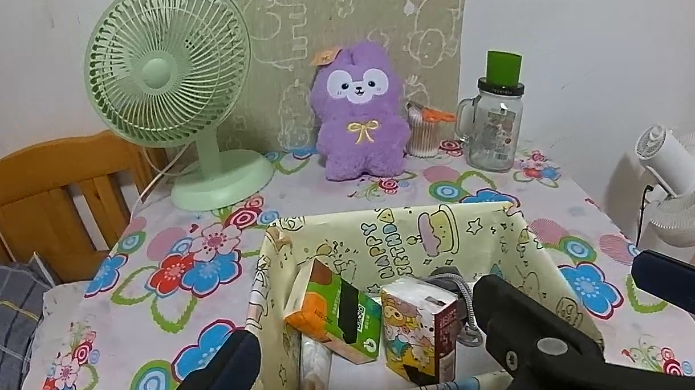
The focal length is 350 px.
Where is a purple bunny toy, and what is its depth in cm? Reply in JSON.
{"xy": [361, 117], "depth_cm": 47.3}
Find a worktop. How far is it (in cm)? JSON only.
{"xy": [175, 293], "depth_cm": 31.9}
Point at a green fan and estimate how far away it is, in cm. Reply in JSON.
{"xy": [166, 71], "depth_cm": 28.7}
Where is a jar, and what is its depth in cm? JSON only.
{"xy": [495, 128], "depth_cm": 49.5}
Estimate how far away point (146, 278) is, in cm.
33.3
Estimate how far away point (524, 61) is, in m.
0.573
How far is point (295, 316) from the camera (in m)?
0.222
